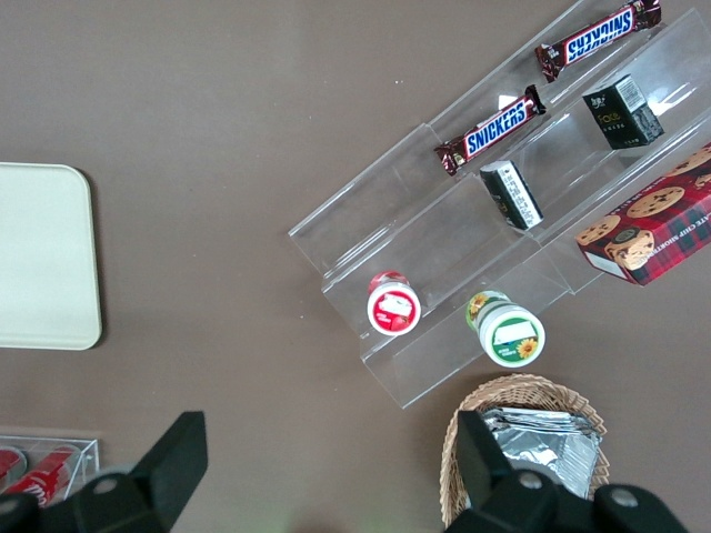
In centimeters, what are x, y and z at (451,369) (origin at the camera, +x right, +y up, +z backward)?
(10.7, -12.7, -52.8)

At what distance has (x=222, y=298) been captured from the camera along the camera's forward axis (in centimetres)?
61.0

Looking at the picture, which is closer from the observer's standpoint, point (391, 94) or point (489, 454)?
point (489, 454)

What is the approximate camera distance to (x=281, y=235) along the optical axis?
1.951 feet

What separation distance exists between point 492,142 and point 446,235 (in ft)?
0.474

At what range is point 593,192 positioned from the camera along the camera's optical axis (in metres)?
0.548

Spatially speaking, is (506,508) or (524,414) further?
(524,414)

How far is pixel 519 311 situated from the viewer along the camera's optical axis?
37.1 cm

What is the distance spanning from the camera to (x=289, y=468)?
66.2 cm

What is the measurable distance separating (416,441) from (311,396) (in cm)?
16.9

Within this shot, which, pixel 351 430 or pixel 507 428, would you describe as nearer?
pixel 507 428

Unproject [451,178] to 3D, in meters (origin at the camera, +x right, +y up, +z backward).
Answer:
(0.114, 0.109, -0.563)

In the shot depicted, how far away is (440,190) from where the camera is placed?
0.580 m

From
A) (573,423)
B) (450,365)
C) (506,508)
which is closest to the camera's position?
(506,508)

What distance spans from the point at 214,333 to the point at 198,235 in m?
0.140

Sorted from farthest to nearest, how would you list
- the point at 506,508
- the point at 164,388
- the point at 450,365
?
1. the point at 164,388
2. the point at 450,365
3. the point at 506,508

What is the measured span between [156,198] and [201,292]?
138 millimetres

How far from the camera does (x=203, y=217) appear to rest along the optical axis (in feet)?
1.929

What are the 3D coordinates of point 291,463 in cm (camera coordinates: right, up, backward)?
(-10.6, -30.0, -66.1)

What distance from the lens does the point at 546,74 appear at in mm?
536

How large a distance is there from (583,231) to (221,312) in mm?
463

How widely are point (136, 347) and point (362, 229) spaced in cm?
36.1

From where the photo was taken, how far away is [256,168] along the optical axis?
0.575 meters
